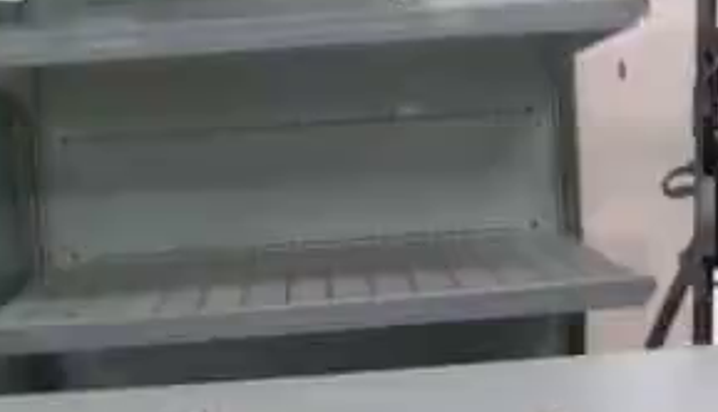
Compute the depth of pixel 391,192 in camera coordinates. Answer in a sentence.
Answer: The distance between the camera and pixel 391,192 comes out to 1.41 meters.
depth of pixel 532,152
Answer in a sentence.
Answer: From the lens, pixel 532,152 is about 1.42 meters away.
I need to know: is pixel 259,361 over 2.3 meters from the camera?
Answer: No.
Work out how far pixel 244,189 is from the camera's viewpoint. Answer in a sentence.
Answer: Looking through the camera, pixel 244,189 is about 1.38 meters away.
Check whether pixel 411,301 lies at a greater depth than pixel 115,281.
Answer: No.
